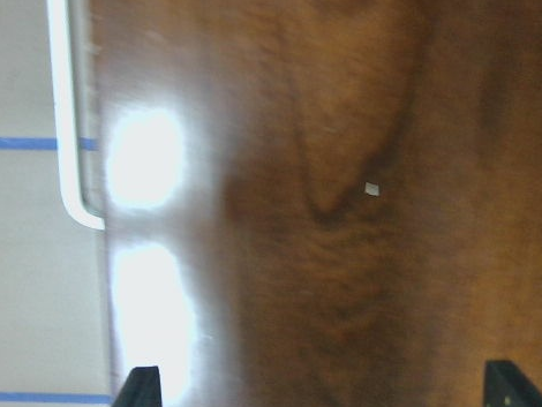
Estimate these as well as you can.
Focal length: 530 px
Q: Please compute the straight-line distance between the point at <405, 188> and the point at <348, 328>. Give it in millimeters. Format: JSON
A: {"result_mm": 71}
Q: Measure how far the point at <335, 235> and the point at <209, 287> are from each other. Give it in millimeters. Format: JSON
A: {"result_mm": 62}
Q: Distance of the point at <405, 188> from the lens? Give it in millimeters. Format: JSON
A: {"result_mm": 236}
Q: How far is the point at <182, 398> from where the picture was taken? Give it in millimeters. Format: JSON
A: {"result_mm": 261}
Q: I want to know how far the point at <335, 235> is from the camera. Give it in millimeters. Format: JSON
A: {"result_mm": 242}
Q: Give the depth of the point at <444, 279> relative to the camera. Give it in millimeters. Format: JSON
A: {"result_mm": 248}
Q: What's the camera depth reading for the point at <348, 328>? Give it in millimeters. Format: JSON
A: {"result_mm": 253}
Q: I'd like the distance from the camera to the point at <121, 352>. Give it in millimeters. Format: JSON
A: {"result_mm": 254}
